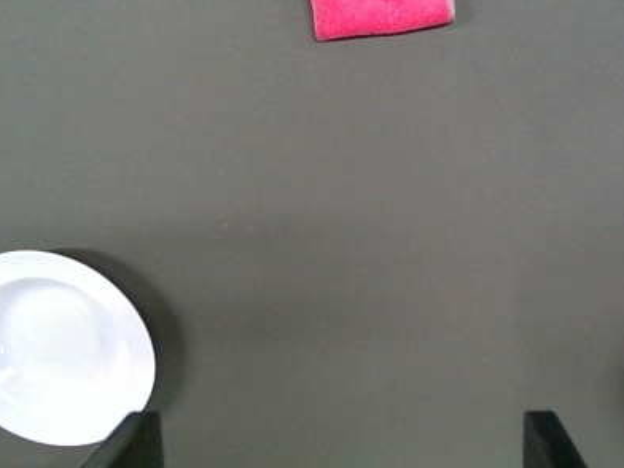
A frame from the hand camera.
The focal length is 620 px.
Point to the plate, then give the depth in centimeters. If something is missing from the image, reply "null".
(46, 344), 67 centimetres
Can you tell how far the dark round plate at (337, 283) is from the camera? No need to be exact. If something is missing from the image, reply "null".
null
